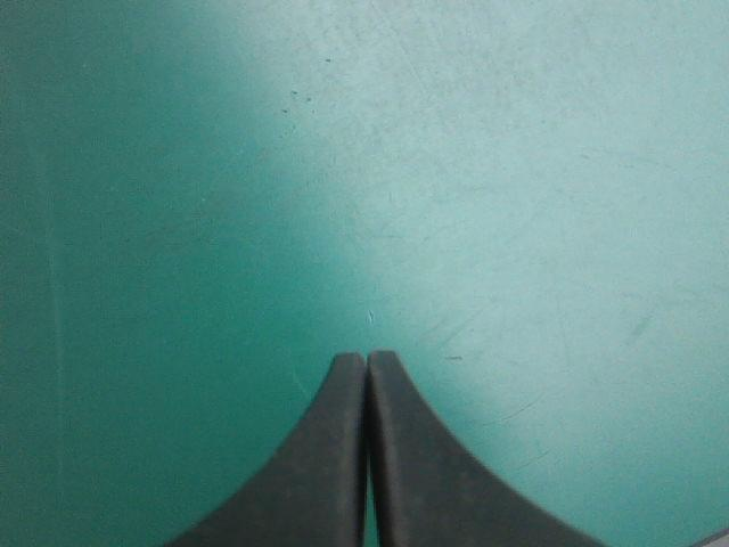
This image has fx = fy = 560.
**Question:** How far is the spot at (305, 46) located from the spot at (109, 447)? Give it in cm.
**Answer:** About 26 centimeters.

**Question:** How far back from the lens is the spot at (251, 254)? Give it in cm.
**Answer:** Approximately 33 centimeters.

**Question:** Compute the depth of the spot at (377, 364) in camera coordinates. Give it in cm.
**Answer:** The depth is 11 centimeters.

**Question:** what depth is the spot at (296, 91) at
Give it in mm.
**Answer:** That's 350 millimeters.

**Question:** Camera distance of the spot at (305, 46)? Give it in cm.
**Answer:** Its depth is about 36 centimeters.

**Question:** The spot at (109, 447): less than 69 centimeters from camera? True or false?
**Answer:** true

